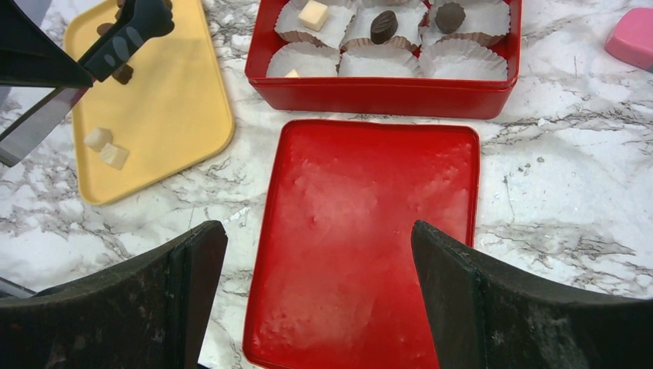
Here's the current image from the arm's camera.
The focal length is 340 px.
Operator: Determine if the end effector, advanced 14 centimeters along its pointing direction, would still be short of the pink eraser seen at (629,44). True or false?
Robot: true
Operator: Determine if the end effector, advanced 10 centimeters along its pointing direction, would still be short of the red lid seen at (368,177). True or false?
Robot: true
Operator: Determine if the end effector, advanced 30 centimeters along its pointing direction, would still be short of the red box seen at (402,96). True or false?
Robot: false
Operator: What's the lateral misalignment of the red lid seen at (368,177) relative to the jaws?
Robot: right: 1.8 inches
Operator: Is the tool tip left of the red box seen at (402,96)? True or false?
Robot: true
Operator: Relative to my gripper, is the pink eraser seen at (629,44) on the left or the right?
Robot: right
